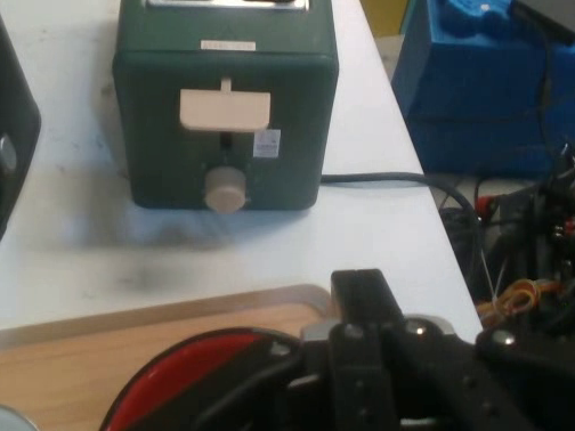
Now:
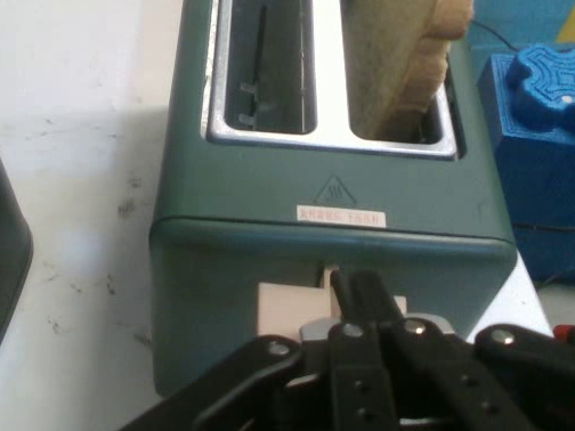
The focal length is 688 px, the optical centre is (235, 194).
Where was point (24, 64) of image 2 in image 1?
out of view
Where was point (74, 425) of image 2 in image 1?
[79, 227]
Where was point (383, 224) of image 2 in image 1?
[254, 48]
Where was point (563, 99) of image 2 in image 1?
[481, 7]
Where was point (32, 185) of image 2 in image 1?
[36, 77]
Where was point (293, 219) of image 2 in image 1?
[198, 48]
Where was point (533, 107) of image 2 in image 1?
[457, 17]
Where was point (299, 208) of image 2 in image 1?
[202, 42]
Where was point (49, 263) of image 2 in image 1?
[53, 129]
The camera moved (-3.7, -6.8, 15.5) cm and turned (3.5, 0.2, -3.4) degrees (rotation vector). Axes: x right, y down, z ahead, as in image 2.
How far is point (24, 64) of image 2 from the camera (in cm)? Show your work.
Match in image 1: out of view, so can't triangulate
Estimated depth ≈ 51.2 cm
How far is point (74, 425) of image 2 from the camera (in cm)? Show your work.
Match in image 1: (79, 227)
Lens distortion: small
Corrected for the turn = (79, 227) rotated by (-3.5, -0.2, 3.4) degrees = (73, 260)
Shift in y = 260 - 425 = -165 px
Pixels from centre = 260 - 194 = 66 px
Depth = (focal length * move down - pixels from centre * move ahead) / shift = (688 * (-6.8) - 66 * 15.5) / (-165) = (-4678.4 - 1023) / (-165) = -5701.4 / (-165) = 34.6 cm
